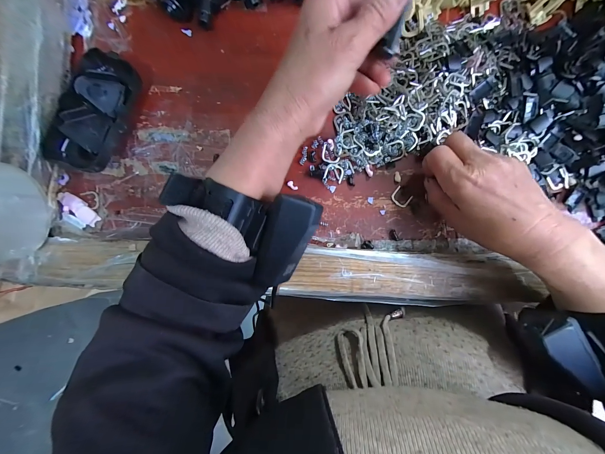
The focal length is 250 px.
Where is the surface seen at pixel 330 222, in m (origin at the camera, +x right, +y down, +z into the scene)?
(0.028, -0.005, 0.253)

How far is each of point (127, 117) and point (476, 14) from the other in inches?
14.28

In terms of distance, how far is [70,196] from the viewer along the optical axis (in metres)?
0.253

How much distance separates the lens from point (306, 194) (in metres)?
0.254

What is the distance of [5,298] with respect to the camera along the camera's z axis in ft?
1.910

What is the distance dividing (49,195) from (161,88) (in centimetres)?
14.6

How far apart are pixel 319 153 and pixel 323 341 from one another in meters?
0.185

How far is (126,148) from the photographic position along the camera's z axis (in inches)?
10.00

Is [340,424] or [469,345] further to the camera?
[469,345]

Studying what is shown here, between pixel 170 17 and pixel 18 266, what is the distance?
0.279m

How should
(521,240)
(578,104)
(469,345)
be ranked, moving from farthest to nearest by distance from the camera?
(578,104), (469,345), (521,240)

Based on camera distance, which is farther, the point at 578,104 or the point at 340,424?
the point at 578,104

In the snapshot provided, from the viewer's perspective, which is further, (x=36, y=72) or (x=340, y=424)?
(x=36, y=72)

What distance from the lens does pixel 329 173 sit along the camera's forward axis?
25.3 cm

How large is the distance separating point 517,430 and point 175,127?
33.5 centimetres

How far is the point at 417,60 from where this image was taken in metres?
0.247

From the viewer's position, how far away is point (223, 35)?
0.852ft

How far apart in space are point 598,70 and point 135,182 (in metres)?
0.454

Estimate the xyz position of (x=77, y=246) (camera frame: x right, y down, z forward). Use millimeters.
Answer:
(-212, 18, 240)

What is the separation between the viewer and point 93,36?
0.257m

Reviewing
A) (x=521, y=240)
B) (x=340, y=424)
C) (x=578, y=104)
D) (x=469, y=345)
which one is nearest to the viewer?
(x=340, y=424)

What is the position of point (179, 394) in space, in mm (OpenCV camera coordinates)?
(-74, 101, 153)

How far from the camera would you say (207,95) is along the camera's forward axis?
257 millimetres
